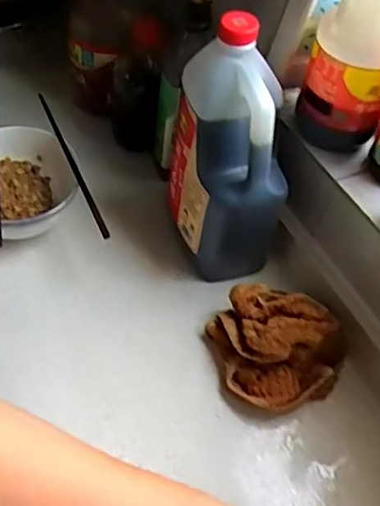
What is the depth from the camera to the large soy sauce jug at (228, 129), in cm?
64.3
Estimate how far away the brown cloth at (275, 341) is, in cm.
59.9
